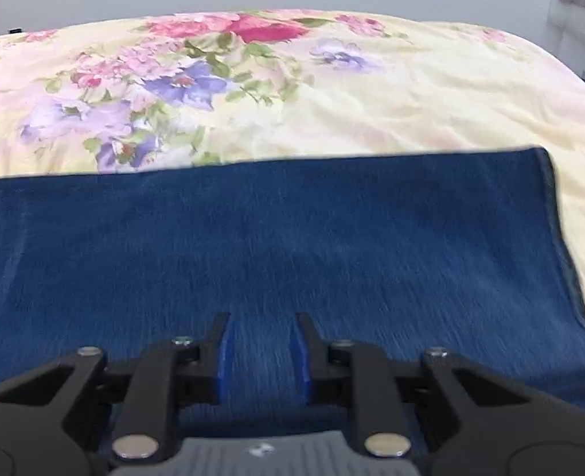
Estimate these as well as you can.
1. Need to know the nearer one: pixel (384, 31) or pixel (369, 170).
pixel (369, 170)
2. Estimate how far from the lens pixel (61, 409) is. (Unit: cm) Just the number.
6.2
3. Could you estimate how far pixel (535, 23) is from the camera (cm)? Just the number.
150.2
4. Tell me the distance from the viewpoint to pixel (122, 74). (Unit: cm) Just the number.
44.6
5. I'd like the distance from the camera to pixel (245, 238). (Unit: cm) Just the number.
25.3
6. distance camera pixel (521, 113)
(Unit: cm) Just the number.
39.8
